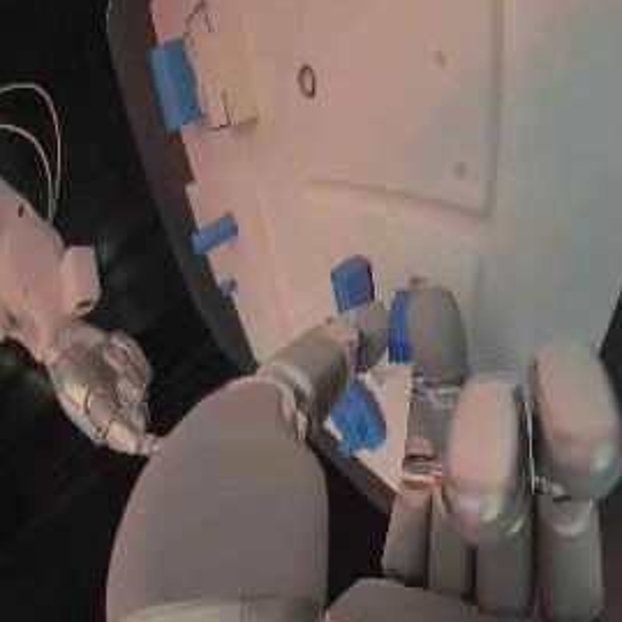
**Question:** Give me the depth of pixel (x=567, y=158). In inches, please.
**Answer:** 3.1in

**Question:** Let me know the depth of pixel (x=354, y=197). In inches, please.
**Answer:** 6.3in

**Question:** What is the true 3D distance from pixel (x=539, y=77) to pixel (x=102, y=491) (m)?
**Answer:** 1.317m

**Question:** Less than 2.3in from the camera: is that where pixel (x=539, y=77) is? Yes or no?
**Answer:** no

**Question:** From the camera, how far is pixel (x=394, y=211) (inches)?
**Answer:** 5.6in

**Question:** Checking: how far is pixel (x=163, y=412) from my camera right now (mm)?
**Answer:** 1091mm

